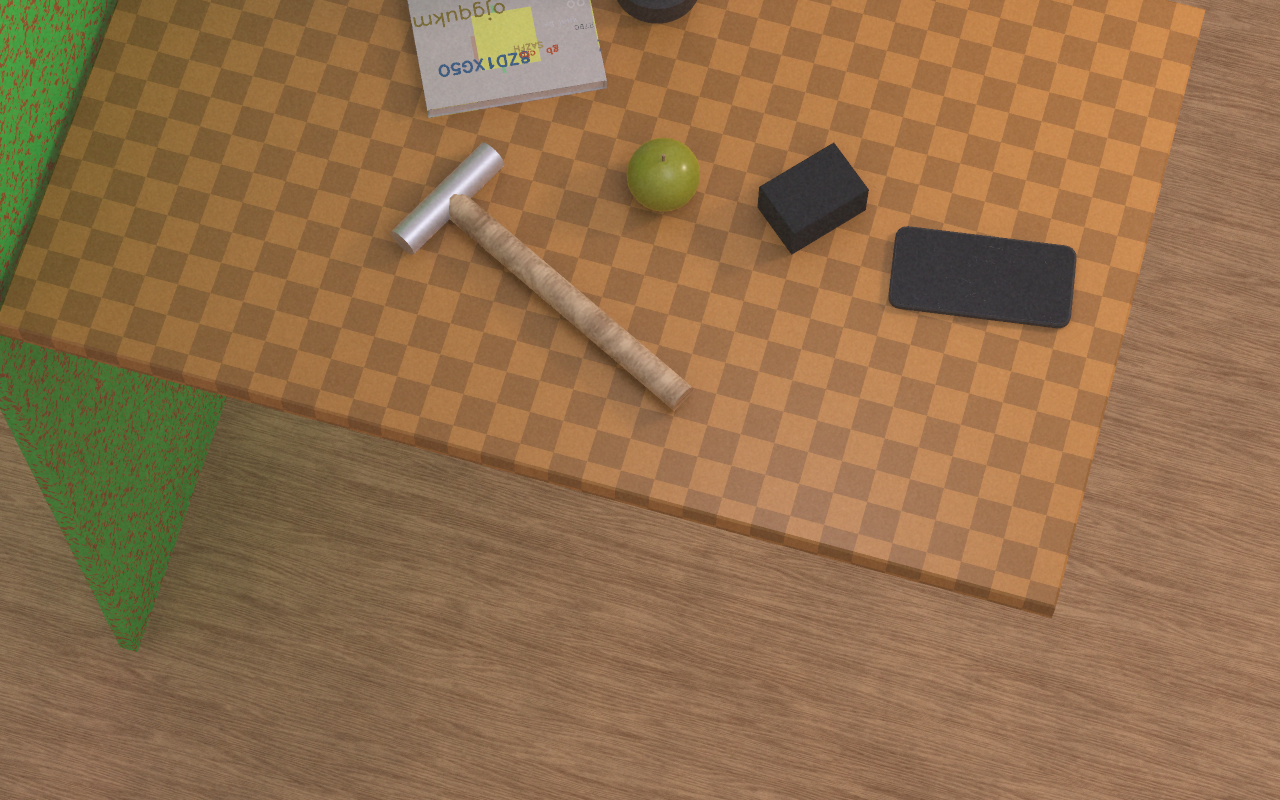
Would you say the hammer at pixel (532, 270) or pixel (296, 497) is farther from the camera? Reply in plain English.
Pixel (296, 497), by depth.
Need depth of the box at pixel (812, 198) from the camera. Reply in plain English.
About 9.1ft.
What's the distance from my viewpoint to pixel (607, 315)? Reply in plain English.
The depth is 9.0ft.
Say whether the phone at pixel (982, 277) is located less than 5ft from the camera that shot this. (Y/N)
N
Estimate how far from the lens pixel (442, 195) is. Reply in plain English.
The camera is 9.1ft from pixel (442, 195).
Work out how far pixel (495, 221) is from the camera's viewpoint. Reply in plain English.
About 9.1ft from the camera.
Give the depth of pixel (226, 327) relative to the camera. Reply in plain English.
Roughly 9.1ft.
What's the depth of pixel (894, 448) in this frame? Reply in plain English.
9.0ft from the camera.
